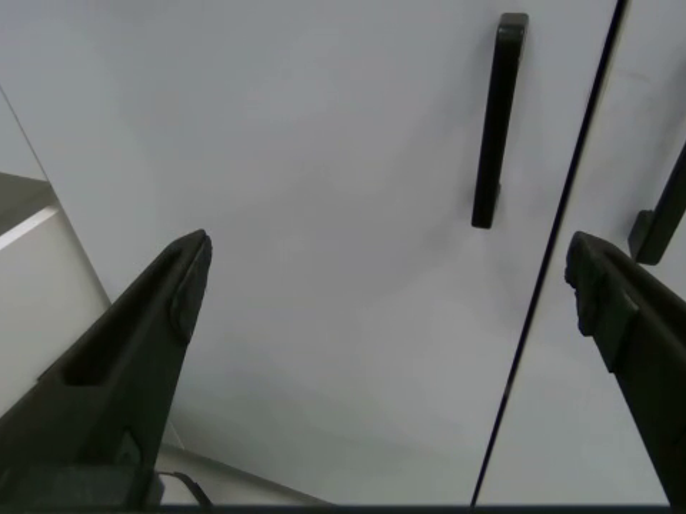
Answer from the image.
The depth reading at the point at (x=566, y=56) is 0.20 m.
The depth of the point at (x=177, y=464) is 0.67 m.
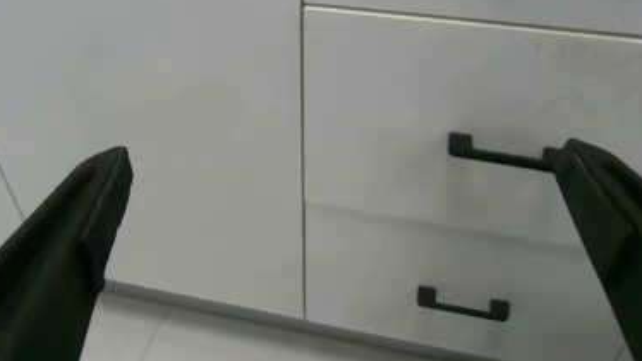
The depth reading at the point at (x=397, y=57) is 0.47 m.
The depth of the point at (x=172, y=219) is 0.65 m.
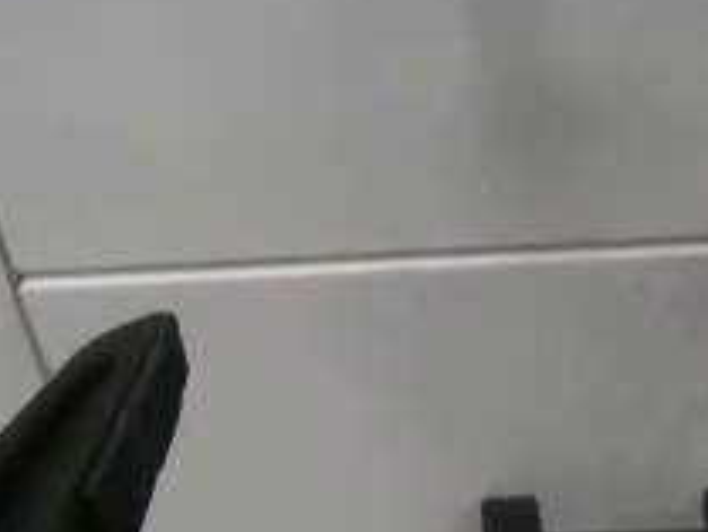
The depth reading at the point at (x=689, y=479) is 0.38 m.
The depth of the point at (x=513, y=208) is 0.32 m.
